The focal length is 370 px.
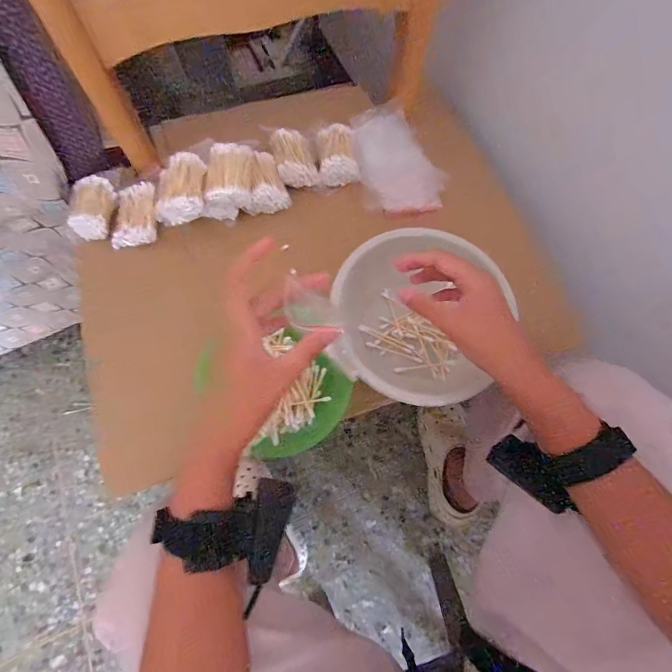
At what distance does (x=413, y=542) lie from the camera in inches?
30.29

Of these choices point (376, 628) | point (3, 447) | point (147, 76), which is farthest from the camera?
point (3, 447)

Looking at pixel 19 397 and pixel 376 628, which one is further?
pixel 19 397

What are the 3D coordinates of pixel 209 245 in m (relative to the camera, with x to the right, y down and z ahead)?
(-0.174, -0.124, 0.514)

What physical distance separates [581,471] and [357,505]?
0.578 m

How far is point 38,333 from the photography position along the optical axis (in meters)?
0.815

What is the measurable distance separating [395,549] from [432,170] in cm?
71.5

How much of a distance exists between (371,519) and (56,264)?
79.3cm

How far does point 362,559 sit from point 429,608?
15.0 cm

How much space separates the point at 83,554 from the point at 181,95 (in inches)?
34.69

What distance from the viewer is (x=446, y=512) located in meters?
0.766

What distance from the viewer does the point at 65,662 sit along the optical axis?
0.699 m

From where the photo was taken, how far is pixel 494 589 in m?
0.414

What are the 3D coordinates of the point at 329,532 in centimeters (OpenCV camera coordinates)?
(-1.3, 41.1, 78.2)

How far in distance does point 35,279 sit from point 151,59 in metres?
0.462

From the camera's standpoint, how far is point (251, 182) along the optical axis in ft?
1.573

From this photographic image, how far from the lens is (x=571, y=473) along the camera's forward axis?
0.314m

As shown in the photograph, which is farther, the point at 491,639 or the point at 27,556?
the point at 27,556

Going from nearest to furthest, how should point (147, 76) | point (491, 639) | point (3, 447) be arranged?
point (491, 639) → point (147, 76) → point (3, 447)

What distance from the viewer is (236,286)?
53.1cm

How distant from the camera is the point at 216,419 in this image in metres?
0.539

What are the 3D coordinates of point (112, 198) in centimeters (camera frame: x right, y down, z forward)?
(-29.9, -18.4, 50.1)

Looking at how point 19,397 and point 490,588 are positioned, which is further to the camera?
point 19,397
